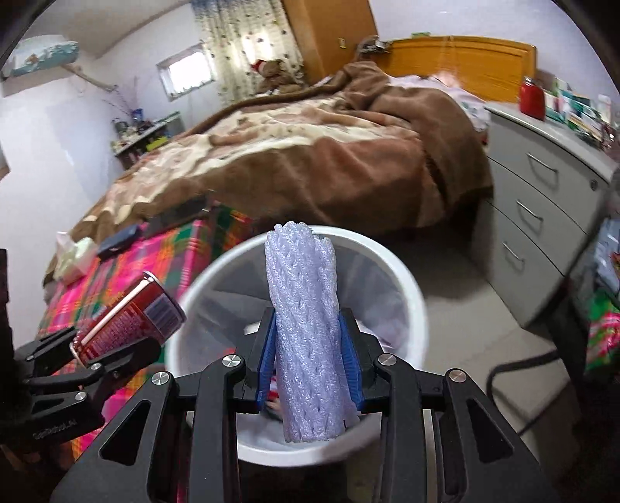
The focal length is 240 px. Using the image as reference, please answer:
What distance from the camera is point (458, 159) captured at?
18.82 inches

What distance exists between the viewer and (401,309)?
0.198 meters

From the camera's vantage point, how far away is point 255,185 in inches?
22.21

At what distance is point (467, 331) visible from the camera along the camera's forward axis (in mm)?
570

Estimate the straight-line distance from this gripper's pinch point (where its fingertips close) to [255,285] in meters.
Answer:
0.177

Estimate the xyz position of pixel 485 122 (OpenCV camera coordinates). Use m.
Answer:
(0.544, -0.401, 0.469)

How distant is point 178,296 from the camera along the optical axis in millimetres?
256

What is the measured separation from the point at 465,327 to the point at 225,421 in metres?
0.760

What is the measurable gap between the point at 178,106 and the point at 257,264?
105.89 inches

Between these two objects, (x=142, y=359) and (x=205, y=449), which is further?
(x=142, y=359)

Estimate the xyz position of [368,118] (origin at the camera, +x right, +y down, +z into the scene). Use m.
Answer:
(0.218, -0.464, 0.686)

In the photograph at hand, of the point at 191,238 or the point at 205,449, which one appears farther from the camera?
the point at 191,238

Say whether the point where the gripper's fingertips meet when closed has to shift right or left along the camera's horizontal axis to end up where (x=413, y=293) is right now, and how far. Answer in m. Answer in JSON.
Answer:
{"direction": "right", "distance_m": 0.088}

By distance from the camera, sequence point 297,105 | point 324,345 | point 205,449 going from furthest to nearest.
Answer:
point 297,105
point 324,345
point 205,449

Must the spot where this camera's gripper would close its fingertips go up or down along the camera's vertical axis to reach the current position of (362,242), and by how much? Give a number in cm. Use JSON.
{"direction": "up", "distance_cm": 5.1}

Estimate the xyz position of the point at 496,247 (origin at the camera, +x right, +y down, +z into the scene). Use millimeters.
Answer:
(600, -28, 563)

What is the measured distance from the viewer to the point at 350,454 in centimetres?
10.9

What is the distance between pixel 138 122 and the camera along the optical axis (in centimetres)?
184.8

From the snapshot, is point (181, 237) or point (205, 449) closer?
point (205, 449)

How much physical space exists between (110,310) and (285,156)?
0.548 m

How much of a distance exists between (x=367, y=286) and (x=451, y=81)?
117.0cm

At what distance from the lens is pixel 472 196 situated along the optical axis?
54.7 cm

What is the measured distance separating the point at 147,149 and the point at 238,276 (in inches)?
99.48

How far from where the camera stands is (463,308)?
626mm

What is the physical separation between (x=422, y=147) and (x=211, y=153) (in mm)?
784

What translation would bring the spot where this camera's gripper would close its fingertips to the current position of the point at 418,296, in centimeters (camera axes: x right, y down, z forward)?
(9.1, -0.5, 4.4)

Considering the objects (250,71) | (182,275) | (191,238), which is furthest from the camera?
(250,71)
